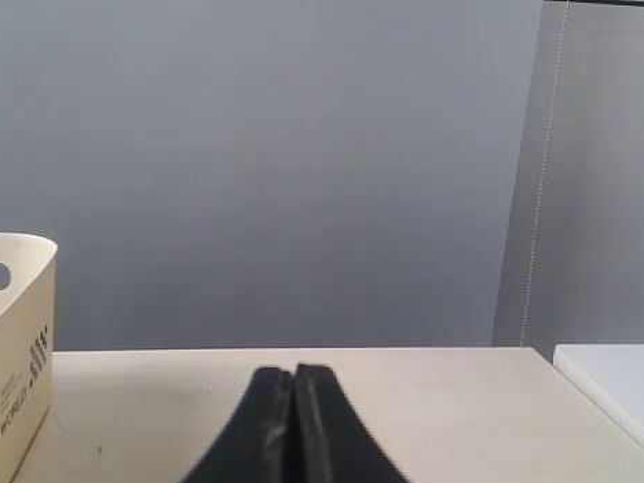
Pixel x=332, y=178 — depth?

93.4 cm

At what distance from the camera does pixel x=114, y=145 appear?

89.0 cm

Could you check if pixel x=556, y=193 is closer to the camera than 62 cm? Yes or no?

no

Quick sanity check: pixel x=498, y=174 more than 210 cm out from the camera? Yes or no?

no

